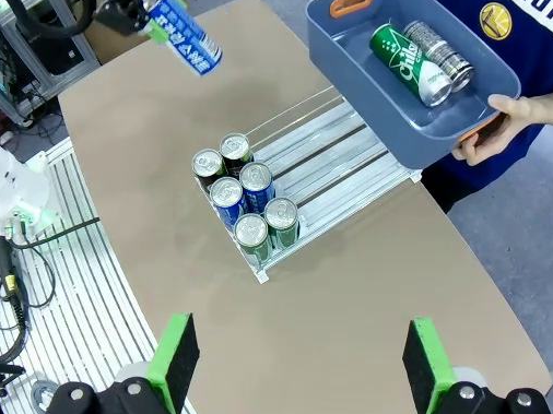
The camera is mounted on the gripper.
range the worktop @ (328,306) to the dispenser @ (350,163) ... 0.285m
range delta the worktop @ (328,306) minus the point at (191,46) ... 0.180m
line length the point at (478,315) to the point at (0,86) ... 2.427m
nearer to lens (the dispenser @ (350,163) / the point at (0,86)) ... The dispenser @ (350,163)
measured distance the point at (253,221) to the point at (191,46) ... 0.271m
